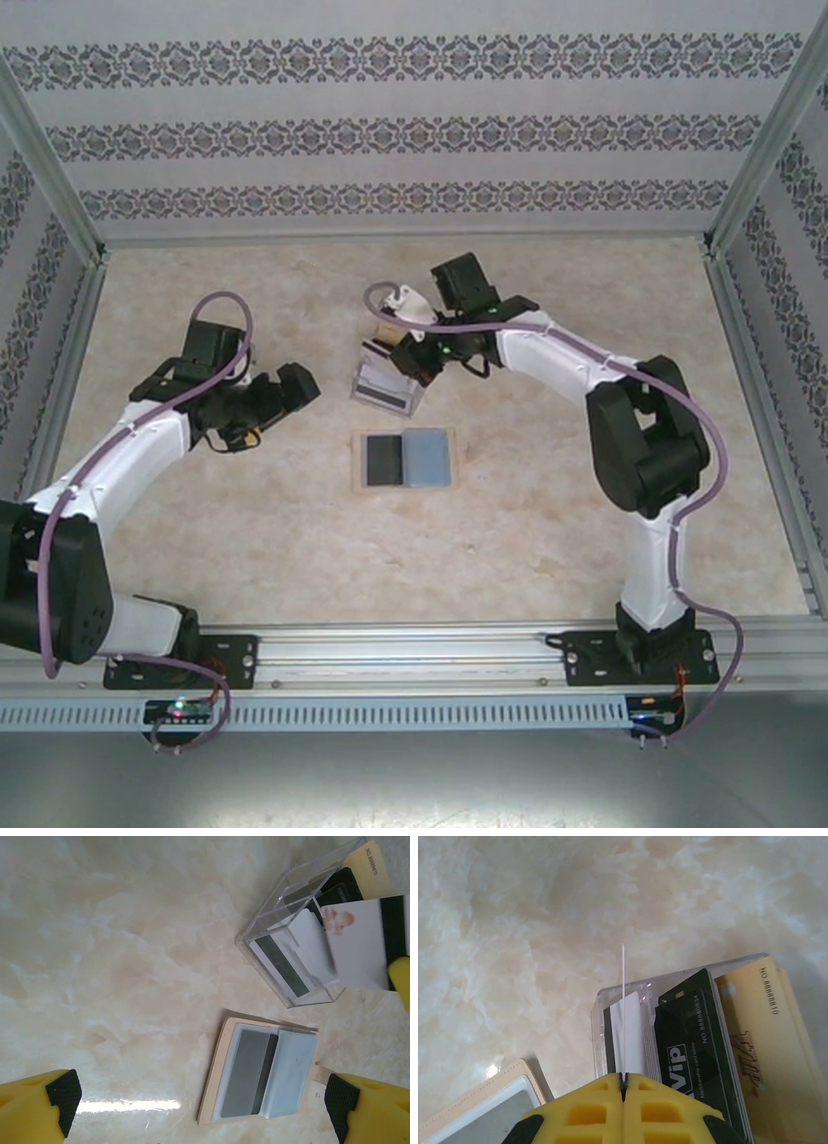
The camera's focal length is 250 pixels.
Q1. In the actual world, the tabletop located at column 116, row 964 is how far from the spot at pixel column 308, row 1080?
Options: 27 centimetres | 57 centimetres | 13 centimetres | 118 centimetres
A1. 27 centimetres

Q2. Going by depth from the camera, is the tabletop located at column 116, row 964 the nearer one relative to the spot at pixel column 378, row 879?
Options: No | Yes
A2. Yes

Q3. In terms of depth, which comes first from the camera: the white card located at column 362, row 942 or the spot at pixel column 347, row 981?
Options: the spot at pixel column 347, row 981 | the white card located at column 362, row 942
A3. the white card located at column 362, row 942

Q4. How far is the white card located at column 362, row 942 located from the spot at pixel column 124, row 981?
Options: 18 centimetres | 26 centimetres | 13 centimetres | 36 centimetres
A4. 18 centimetres

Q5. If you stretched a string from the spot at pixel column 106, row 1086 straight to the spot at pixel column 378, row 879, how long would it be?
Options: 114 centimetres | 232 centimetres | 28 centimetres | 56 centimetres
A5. 28 centimetres

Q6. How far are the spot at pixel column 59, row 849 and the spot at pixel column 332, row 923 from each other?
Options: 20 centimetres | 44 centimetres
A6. 20 centimetres

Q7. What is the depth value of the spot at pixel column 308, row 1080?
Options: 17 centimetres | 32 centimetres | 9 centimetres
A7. 32 centimetres

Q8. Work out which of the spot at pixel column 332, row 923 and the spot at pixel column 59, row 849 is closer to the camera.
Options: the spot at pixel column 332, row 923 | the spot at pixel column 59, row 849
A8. the spot at pixel column 59, row 849

